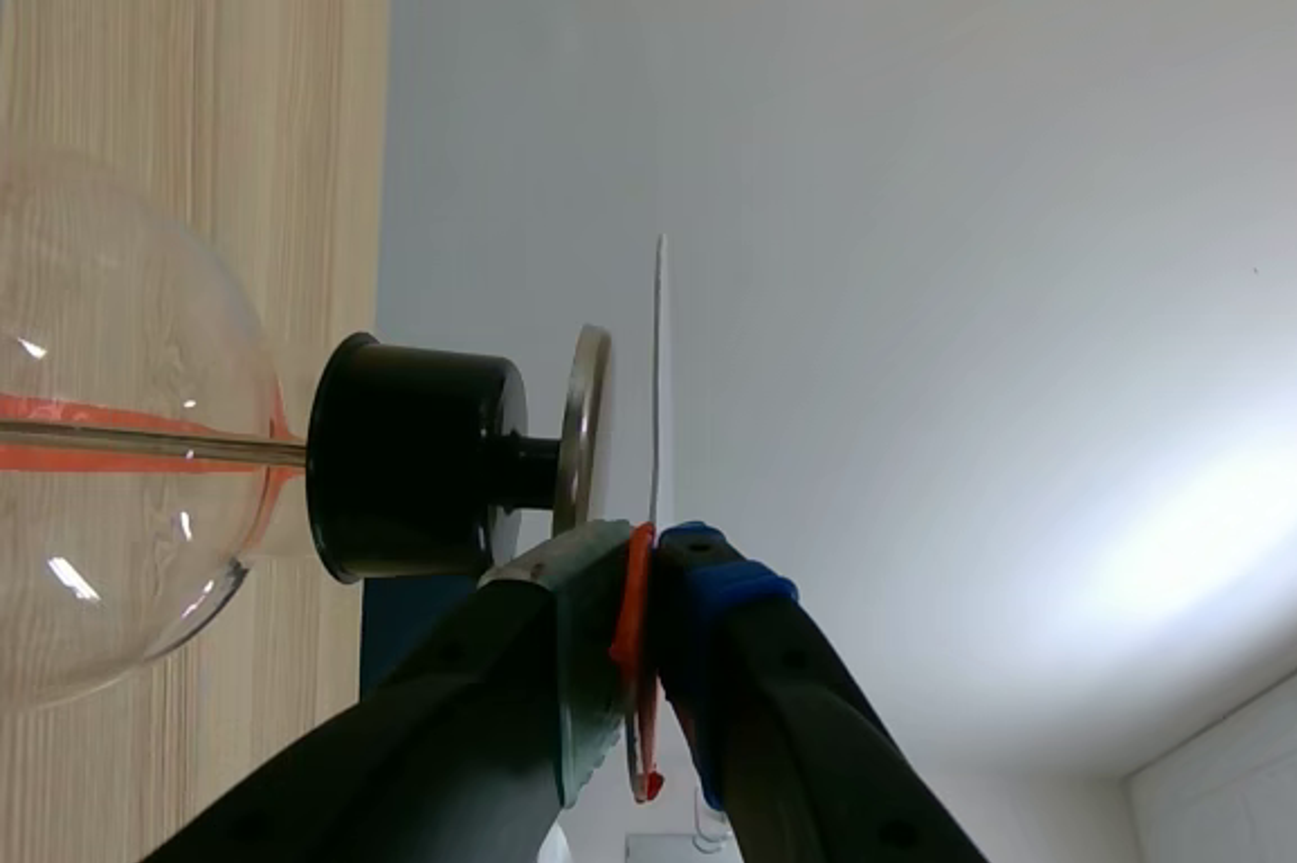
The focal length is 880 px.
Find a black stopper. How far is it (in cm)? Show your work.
Location: (407, 459)
Edges: (456, 354), (464, 574)
Size in pixels = √((464 − 456)² + (574 − 354)²) = 220 px
Actual size ≈ 3.3 cm
Distance = focal length × actual size / size in pixels = 880 × 3.3 / 220 = 13.2 cm
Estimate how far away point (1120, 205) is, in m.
1.058
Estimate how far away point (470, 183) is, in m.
1.026
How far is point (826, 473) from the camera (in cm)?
150.4
